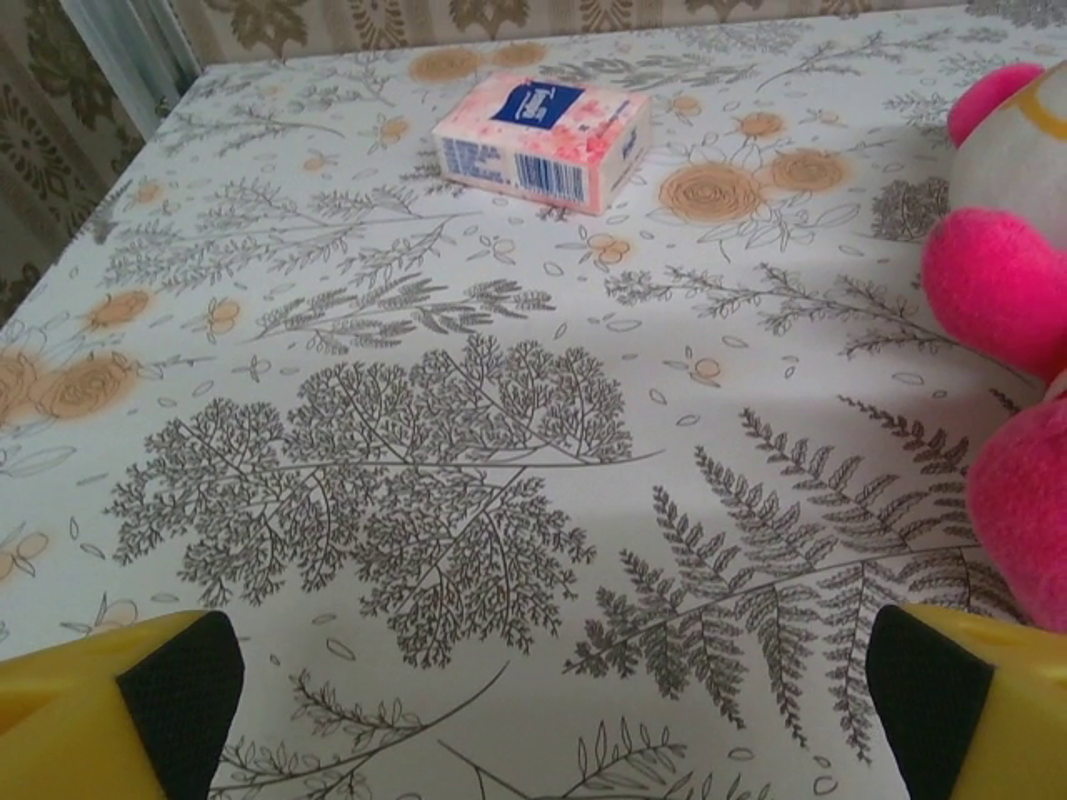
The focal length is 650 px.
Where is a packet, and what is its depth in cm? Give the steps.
Location: (542, 140)
Endpoints: (440, 121), (639, 158)
Apparent span = √((639 - 440)² + (158 - 121)²) = 202 px
Real span ≈ 8.1 cm
Distance from the camera = focal length · real span / apparent span = 650 · 8.1 / 202 = 26.1 cm
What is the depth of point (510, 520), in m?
0.176
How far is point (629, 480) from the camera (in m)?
0.181
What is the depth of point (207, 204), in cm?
29.0
